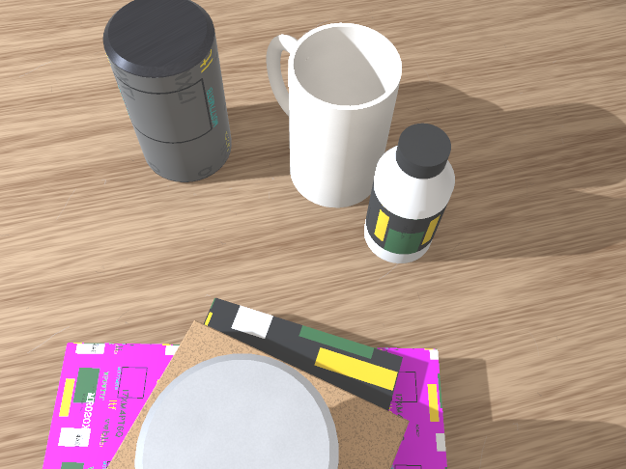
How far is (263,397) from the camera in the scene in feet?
0.901

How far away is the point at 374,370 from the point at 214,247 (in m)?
0.146

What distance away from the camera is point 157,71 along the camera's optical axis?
0.367 m

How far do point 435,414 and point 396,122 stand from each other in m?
0.233

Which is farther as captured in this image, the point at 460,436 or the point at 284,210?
the point at 284,210

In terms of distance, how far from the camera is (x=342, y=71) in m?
0.432

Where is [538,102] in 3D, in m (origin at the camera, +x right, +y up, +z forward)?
(0.183, 0.107, 0.516)

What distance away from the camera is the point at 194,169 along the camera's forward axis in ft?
1.495

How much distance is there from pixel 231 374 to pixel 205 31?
21.0 cm

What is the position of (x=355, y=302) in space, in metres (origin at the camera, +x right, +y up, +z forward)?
(0.028, -0.046, 0.433)

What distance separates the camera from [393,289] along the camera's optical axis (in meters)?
0.437

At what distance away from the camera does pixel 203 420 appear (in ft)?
0.884

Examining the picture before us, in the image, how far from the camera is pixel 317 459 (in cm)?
26.3

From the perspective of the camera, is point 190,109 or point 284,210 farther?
point 284,210

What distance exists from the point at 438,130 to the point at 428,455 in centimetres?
18.7

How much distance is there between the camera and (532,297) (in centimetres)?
43.7

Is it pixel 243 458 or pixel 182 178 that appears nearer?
pixel 243 458
